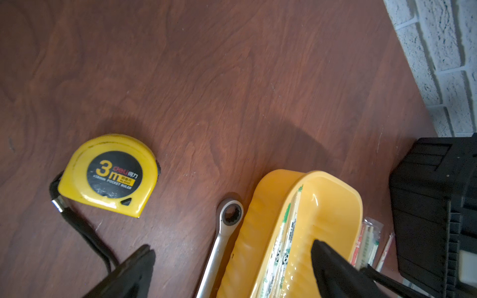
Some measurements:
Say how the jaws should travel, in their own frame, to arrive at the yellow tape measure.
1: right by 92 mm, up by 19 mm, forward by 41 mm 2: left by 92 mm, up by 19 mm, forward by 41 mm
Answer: 2: left by 92 mm, up by 19 mm, forward by 41 mm
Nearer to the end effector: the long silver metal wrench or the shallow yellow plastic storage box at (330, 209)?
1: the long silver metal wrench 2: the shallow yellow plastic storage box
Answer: 1: the long silver metal wrench
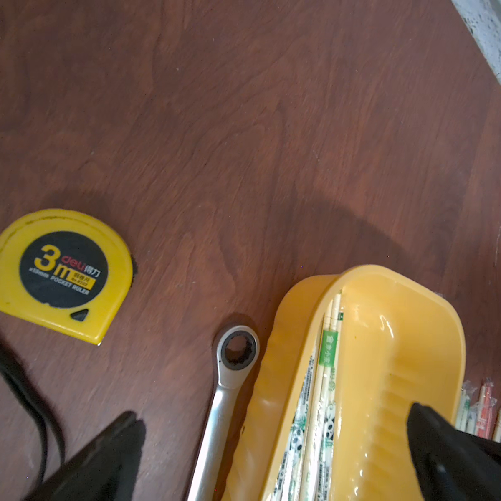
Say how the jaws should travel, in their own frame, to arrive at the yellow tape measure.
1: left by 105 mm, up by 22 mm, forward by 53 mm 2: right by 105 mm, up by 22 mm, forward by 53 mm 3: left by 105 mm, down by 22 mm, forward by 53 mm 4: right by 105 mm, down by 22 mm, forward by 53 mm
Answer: 1: left by 105 mm, up by 22 mm, forward by 53 mm
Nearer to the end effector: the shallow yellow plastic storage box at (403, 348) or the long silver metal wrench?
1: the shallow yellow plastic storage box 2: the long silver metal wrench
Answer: 2: the long silver metal wrench
